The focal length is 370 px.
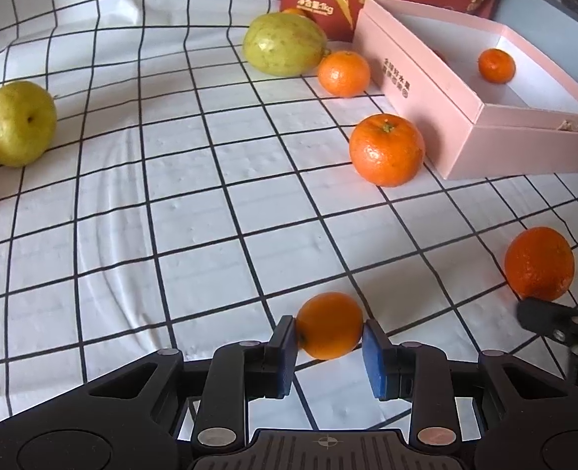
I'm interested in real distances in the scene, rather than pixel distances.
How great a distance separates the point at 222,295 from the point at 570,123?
0.922ft

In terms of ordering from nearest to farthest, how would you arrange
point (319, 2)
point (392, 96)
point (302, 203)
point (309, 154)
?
1. point (302, 203)
2. point (309, 154)
3. point (392, 96)
4. point (319, 2)

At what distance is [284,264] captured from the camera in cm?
19.3

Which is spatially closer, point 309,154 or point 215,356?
point 215,356

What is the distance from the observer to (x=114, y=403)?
0.067m

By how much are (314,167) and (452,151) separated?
0.094 meters

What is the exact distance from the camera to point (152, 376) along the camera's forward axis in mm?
79

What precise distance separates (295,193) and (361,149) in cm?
4.7

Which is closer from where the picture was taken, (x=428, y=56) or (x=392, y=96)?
(x=428, y=56)

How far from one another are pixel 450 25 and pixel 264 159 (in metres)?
0.281

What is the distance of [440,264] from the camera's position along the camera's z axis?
0.202 metres

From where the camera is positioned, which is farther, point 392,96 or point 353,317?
point 392,96

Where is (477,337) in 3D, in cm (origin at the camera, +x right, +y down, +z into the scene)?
(9.9, 5.5, 17.5)

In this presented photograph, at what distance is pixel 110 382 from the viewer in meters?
0.076

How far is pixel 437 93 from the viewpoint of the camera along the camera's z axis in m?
0.234

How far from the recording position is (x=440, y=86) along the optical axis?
22.9cm

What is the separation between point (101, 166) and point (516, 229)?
0.287 meters

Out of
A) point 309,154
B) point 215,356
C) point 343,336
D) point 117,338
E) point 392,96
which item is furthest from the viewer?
point 392,96

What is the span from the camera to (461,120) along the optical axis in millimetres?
216

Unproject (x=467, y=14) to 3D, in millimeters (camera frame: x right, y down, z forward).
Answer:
(193, -249, 330)

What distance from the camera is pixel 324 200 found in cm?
22.4

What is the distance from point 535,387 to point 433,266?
136mm

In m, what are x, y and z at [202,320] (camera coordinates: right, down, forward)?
(-0.041, 0.040, 0.170)
